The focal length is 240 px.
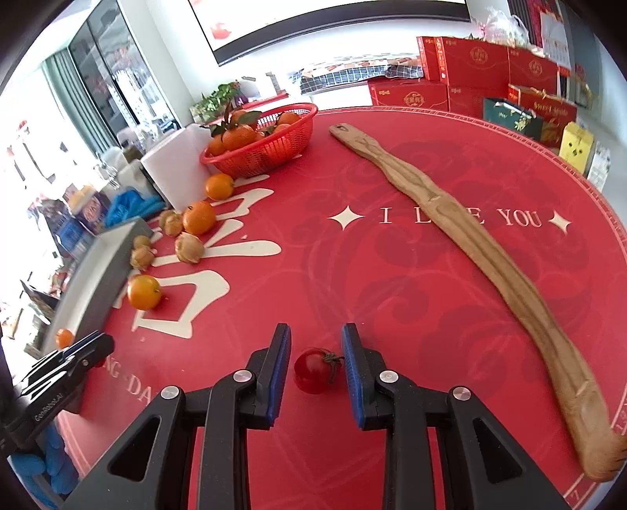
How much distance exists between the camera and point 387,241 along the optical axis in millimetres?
163

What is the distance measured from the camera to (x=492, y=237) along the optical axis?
5.03 inches

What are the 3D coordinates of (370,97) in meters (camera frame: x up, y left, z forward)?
(1.016, -0.322, 1.158)

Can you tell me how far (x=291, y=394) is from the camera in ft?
0.39

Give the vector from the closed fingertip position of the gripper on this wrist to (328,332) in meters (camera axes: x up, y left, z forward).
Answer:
(0.000, -0.006, 0.006)

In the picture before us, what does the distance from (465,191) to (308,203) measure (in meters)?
0.14

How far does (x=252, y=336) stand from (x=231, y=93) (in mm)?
2001

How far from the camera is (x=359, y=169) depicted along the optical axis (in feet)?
0.75

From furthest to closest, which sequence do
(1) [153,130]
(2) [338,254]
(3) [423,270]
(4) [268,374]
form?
(1) [153,130], (2) [338,254], (3) [423,270], (4) [268,374]

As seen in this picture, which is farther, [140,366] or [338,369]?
[140,366]

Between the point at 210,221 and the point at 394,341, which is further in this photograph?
the point at 210,221

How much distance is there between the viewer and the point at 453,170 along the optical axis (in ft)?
0.62

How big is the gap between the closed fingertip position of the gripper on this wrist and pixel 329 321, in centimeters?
1.3

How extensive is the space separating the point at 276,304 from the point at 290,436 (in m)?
0.09

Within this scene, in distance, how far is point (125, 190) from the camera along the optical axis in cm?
31.9

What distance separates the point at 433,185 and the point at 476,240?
0.07m

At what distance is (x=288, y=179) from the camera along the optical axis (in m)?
0.26

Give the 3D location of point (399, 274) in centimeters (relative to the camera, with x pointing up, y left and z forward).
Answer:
(-0.4, -5.2, 14.4)

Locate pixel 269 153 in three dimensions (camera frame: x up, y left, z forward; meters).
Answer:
(0.129, 0.053, 0.248)

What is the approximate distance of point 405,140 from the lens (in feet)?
0.81

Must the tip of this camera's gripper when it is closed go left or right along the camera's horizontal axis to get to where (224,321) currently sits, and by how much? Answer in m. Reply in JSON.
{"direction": "left", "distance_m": 0.067}

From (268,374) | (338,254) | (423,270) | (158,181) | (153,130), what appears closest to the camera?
(268,374)

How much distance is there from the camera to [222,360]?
0.14m

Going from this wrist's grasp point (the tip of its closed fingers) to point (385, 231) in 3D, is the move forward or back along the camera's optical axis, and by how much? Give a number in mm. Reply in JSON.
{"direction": "forward", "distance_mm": 39}

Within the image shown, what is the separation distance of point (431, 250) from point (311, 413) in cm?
12.3

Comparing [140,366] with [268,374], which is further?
[140,366]

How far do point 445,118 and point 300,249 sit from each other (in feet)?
0.98
